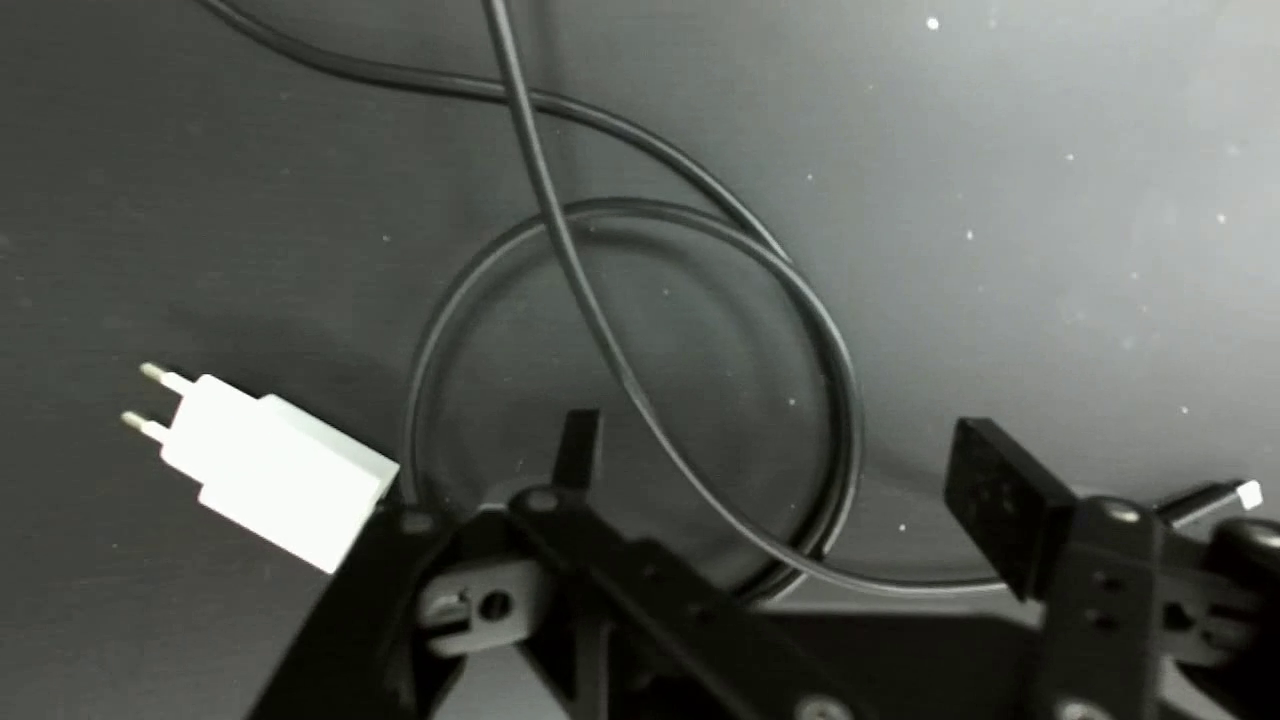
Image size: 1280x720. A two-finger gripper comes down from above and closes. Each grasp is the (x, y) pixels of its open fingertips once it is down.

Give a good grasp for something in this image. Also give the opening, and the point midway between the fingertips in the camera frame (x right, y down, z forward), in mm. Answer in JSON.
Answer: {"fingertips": [[761, 577], [807, 514]], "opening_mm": 28, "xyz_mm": [48, 62, 248]}

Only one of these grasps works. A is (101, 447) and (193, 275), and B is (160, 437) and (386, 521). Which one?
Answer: B

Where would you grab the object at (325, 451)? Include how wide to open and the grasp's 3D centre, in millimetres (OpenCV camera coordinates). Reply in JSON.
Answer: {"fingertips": [[246, 533], [318, 387]], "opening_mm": 63, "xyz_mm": [-124, 34, 251]}

